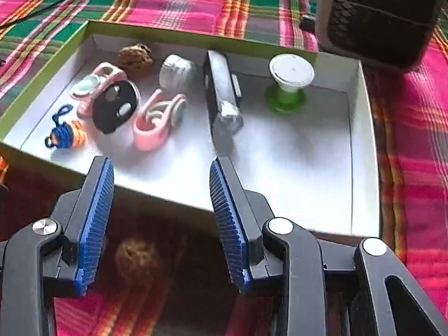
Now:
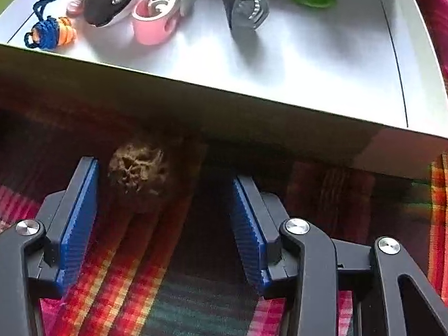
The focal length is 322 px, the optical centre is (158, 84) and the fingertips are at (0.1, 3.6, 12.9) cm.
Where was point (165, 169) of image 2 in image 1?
[157, 256]
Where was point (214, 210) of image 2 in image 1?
[193, 282]
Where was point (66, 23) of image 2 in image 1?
[78, 127]
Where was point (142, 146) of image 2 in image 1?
[141, 241]
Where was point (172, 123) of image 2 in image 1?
[162, 221]
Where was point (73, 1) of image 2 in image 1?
[82, 103]
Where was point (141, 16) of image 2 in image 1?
[140, 130]
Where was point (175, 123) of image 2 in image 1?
[164, 221]
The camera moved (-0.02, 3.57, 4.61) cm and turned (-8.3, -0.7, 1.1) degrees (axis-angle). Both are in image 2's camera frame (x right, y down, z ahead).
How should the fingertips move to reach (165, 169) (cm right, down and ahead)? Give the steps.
In image 1: (157, 256)
Lens distortion: too large to triangulate
Estimated depth ≈ 11.0 cm
Right of the camera = (x − centre x) × depth / focal length = (165 − 158) × 11.0 / 322 = 0.2 cm
Down from the camera = (y − centre y) × depth / focal length = (169 − 84) × 11.0 / 322 = 2.9 cm
Offset = (right, down, depth) − fingertips = (0.2, 2.9, 11.0) − (0.1, 3.6, 12.9) = (0.1, -0.7, -1.9) cm
Between the fingers? maybe
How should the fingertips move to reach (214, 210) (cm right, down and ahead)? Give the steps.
In image 1: (193, 282)
Lens distortion: too large to triangulate
Estimated depth ≈ 11.8 cm
Right of the camera ≈ 2.2 cm
Down from the camera ≈ 4.9 cm
Offset = (right, down, depth) − fingertips = (2.2, 4.9, 11.8) − (0.1, 3.6, 12.9) = (2.1, 1.3, -1.1) cm
Between the fingers? maybe
